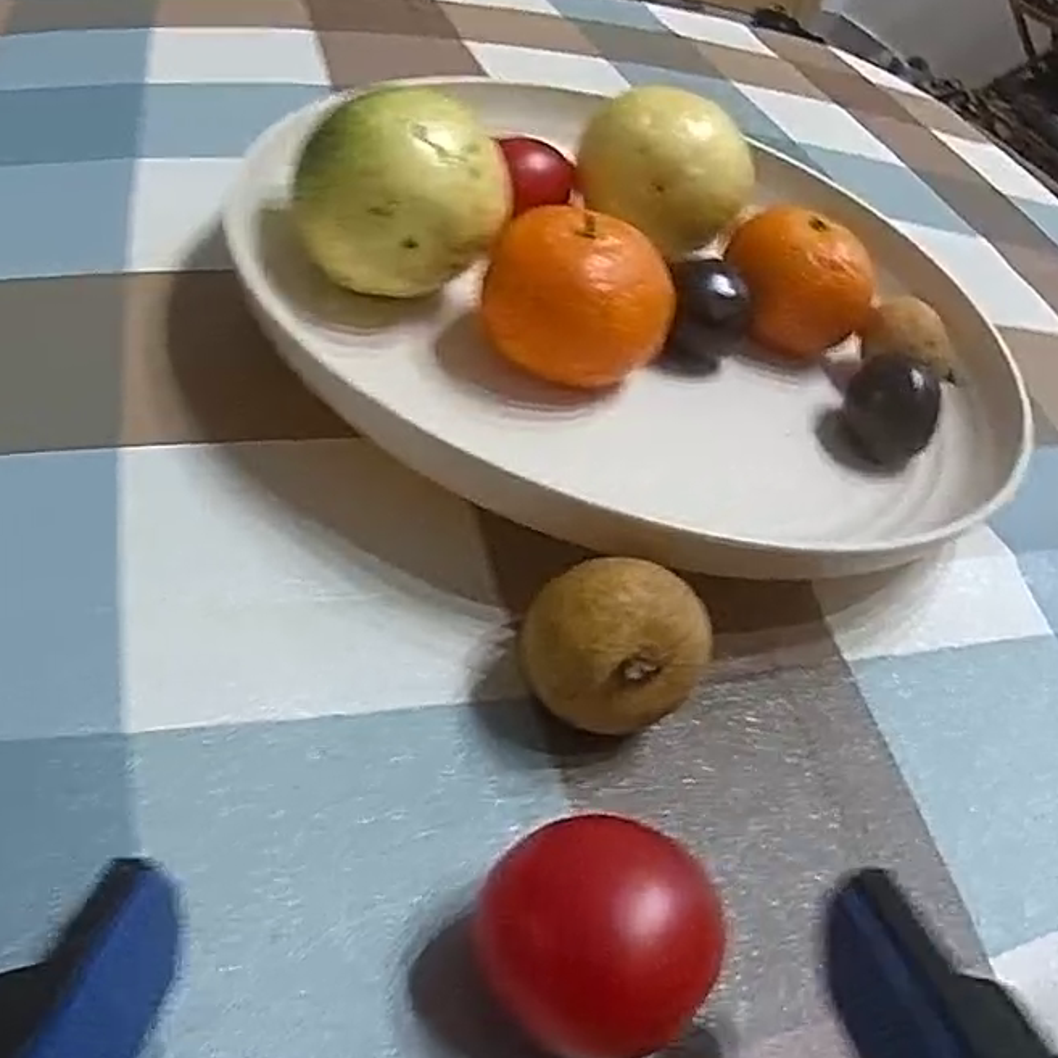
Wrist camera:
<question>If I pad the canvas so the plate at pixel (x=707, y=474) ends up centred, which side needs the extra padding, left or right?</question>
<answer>Right.</answer>
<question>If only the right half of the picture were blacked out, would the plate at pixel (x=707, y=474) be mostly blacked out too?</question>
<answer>Yes.</answer>
